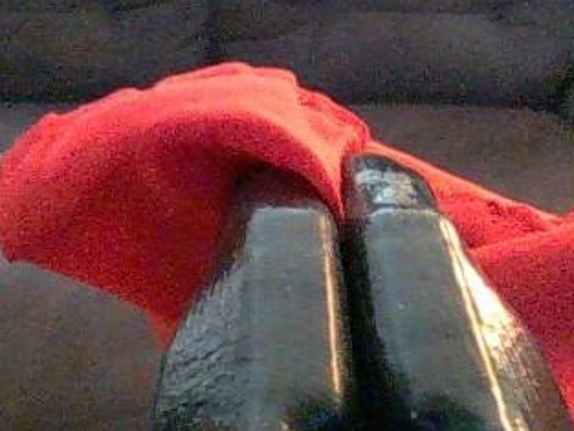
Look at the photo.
The scene depth at pixel x=187, y=125 is 8.7cm.
The z-distance from the camera to pixel x=222, y=43 is 88.7cm.
Pixel x=222, y=43 and pixel x=187, y=125 are 82.7cm apart.
The distance separating pixel x=367, y=173 and pixel x=486, y=79 is roughly 87.0cm.
